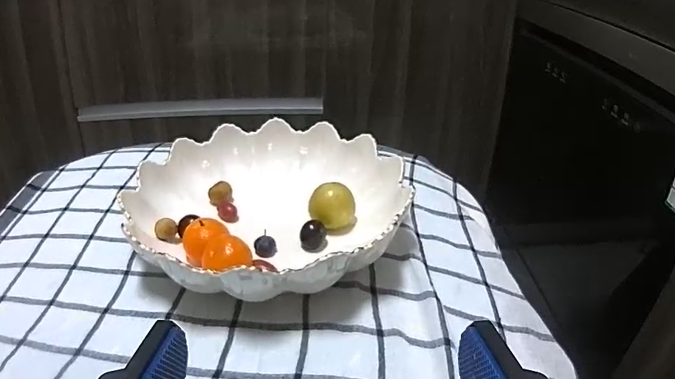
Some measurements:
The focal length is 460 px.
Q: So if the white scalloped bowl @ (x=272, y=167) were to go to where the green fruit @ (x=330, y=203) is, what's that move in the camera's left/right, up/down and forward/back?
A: right: 6.7 cm / down: 4.3 cm / back: 9.7 cm
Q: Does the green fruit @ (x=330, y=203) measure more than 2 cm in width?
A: yes
